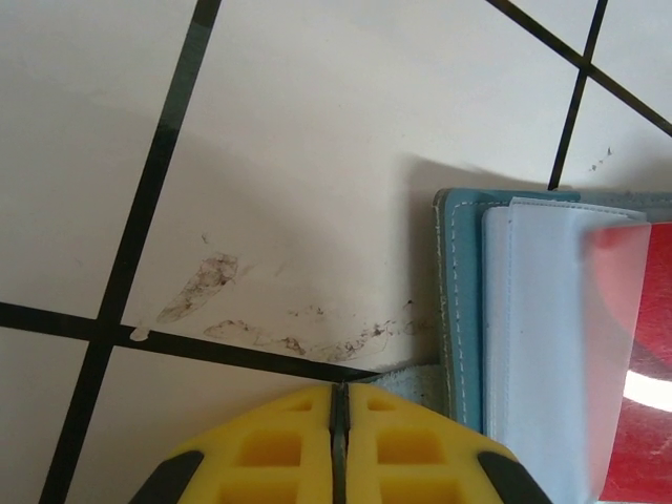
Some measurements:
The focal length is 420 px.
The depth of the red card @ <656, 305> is five inches.
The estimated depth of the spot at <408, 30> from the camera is four inches.
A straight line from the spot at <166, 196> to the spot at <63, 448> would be two inches long.
